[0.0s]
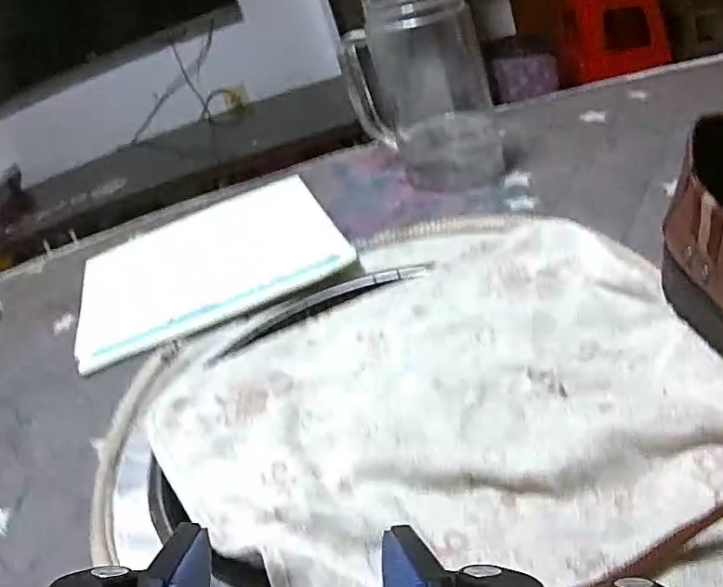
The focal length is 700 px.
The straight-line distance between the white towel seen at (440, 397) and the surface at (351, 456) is 1.9in.
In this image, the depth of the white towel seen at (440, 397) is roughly 11.8in.
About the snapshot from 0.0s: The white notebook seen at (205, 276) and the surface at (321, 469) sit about 7.9in from each other.
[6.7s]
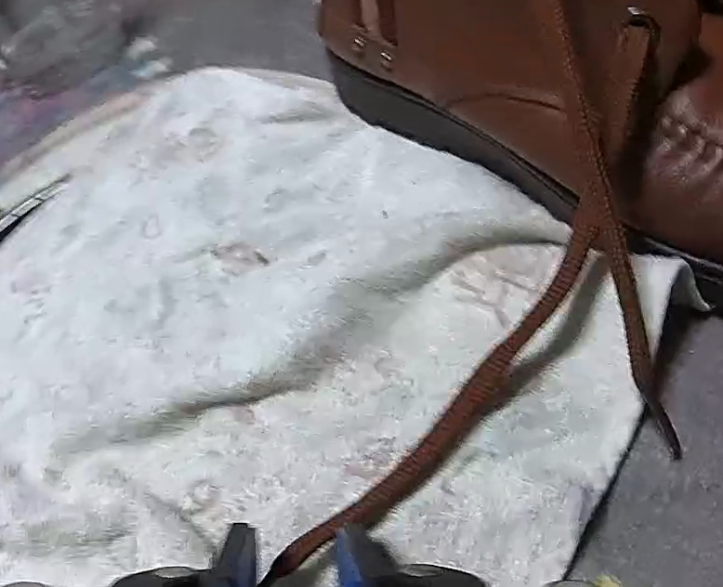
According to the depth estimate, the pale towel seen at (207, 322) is 8.7in from the camera.
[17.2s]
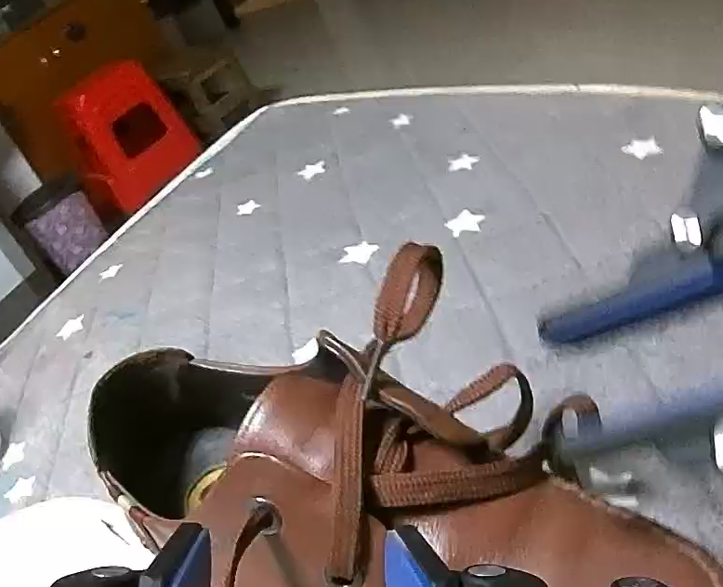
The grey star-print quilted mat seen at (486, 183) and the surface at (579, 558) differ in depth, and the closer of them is the surface at (579, 558).
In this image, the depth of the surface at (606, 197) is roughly 14.4in.
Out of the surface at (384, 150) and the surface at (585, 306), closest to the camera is the surface at (585, 306).
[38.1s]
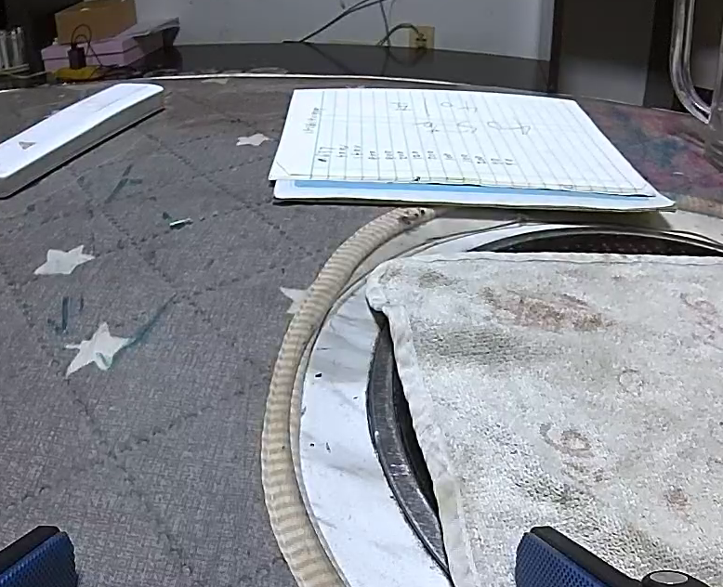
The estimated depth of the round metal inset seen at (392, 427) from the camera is 7.3in.
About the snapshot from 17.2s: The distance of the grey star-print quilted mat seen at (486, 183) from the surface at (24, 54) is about 84.2in.
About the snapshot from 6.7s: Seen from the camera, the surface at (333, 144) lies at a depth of 10.3in.
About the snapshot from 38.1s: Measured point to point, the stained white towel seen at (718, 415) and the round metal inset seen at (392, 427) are 3.9in apart.
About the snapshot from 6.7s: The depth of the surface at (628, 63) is 6.3in.
